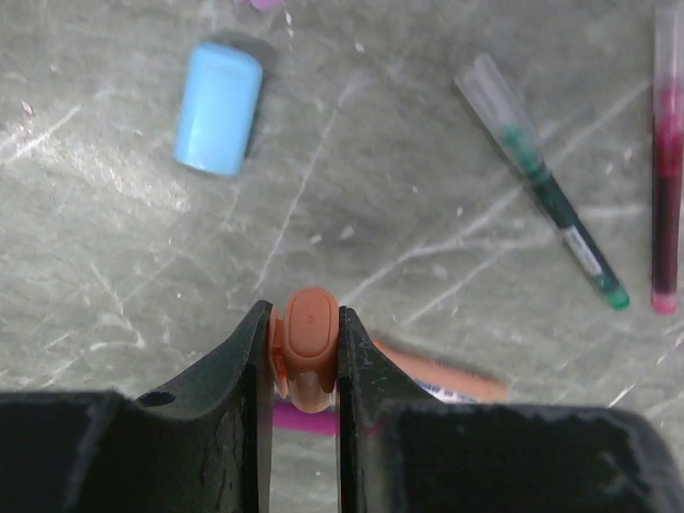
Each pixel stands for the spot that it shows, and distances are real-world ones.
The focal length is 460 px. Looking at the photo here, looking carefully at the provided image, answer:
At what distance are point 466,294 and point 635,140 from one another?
0.10 metres

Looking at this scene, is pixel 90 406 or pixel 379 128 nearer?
pixel 90 406

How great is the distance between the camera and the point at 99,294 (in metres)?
0.19

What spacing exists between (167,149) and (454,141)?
0.11 m

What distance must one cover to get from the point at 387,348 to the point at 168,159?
0.423 feet

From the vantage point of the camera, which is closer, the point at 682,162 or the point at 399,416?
the point at 399,416

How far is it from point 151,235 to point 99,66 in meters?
0.06

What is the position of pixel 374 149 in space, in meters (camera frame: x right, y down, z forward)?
(0.013, -0.042, 0.182)

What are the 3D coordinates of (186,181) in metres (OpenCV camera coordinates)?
(-0.060, -0.029, 0.177)

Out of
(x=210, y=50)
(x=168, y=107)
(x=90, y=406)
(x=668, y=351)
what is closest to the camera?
(x=90, y=406)

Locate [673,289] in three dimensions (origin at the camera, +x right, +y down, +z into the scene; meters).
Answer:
(0.159, 0.016, 0.224)

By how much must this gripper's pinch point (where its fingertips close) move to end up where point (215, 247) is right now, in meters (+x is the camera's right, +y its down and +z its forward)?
(-0.042, -0.022, 0.041)

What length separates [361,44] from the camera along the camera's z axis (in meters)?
0.17

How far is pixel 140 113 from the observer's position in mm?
164

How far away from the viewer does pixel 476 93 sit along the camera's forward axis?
17.2cm

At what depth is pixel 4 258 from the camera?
7.07 inches

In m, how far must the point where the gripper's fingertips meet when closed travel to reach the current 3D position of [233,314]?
0.07

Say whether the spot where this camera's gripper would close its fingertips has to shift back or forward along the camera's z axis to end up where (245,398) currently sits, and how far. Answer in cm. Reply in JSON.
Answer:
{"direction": "back", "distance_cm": 7.4}

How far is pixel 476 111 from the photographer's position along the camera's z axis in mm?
176

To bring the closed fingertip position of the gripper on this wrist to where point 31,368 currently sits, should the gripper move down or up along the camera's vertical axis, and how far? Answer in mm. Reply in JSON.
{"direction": "down", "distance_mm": 32}

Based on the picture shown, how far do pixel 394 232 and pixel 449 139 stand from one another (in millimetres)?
44

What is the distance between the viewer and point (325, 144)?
0.586 feet

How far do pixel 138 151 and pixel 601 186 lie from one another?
0.631ft

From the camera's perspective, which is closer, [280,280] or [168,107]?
[168,107]

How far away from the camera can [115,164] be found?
0.559 ft

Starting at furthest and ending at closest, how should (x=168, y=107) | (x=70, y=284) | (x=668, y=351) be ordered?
(x=668, y=351)
(x=70, y=284)
(x=168, y=107)

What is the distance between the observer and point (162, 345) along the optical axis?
207 millimetres
